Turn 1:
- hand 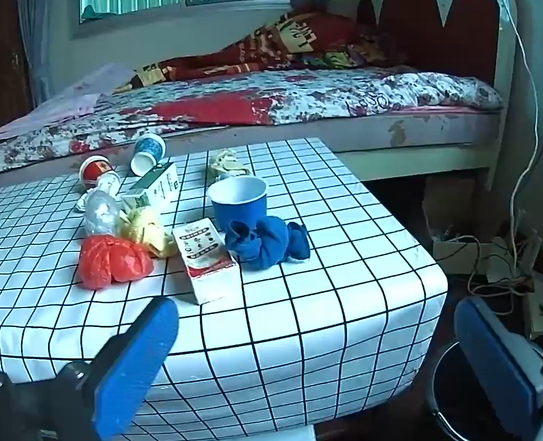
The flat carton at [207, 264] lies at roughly 33.8 centimeters from the camera.
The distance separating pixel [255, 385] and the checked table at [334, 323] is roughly 11.3 centimeters.
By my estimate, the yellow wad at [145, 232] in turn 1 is 39.1 centimeters from the camera.
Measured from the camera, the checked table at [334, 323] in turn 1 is 30.4 centimeters away.
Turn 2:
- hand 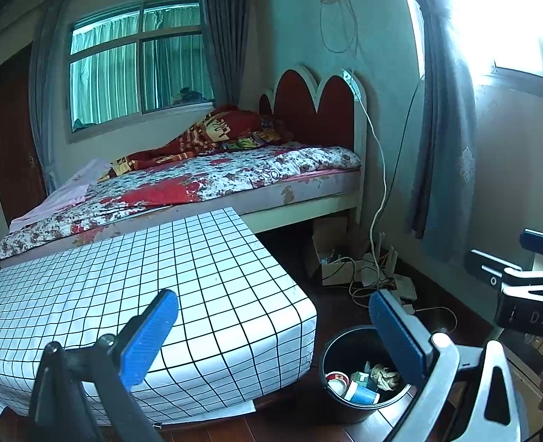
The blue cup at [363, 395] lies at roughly 38.3 centimeters from the camera.
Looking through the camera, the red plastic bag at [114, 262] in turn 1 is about 34.5 centimeters away.
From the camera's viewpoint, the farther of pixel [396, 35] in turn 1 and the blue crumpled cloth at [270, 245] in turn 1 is pixel [396, 35] in turn 1.
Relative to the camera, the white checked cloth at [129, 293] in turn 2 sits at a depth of 40.7 centimeters.
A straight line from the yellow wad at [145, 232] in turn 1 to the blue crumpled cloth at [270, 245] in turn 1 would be 16.1 centimeters long.
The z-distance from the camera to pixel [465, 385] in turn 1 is 51.4 centimeters.
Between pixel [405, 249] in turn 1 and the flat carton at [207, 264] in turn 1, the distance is 22.5 centimeters.
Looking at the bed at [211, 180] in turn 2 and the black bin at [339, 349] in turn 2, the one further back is the bed.
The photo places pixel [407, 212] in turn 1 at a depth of 115.8 centimeters.
